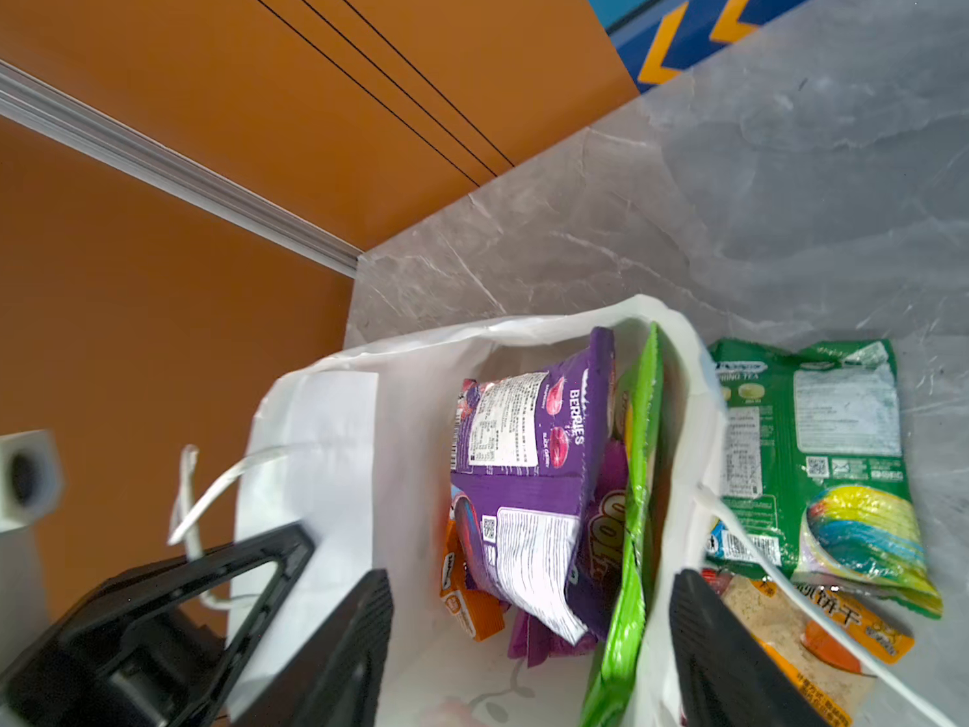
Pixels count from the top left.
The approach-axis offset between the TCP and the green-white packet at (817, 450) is 16.4 centimeters.
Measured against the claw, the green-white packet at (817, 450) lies right.
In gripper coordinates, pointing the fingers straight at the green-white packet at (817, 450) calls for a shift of 19.3 centimeters right and 10.2 centimeters down.
